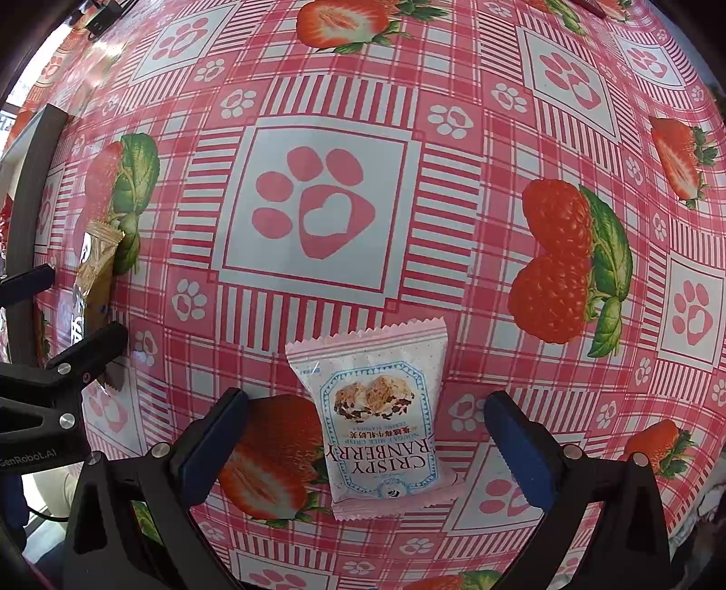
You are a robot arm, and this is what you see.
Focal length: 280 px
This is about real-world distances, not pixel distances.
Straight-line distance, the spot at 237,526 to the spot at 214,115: 0.222 m.
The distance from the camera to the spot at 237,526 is 0.118 m.
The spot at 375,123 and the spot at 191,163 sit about 0.082 m from each other.
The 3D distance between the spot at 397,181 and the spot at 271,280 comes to 0.061 m.
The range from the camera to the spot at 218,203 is 0.097 m.
